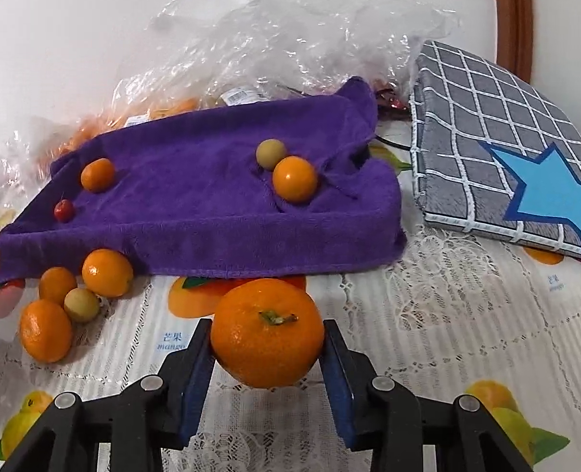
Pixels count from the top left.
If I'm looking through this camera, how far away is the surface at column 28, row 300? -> Around 17.2 cm.
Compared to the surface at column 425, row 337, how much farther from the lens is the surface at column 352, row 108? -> Around 13.6 cm.
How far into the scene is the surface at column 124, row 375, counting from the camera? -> Around 12.9 cm.
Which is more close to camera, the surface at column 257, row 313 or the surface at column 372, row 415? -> The surface at column 372, row 415.
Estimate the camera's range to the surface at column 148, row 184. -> Around 26.2 cm.
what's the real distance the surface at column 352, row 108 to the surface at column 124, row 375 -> Around 28.9 cm.
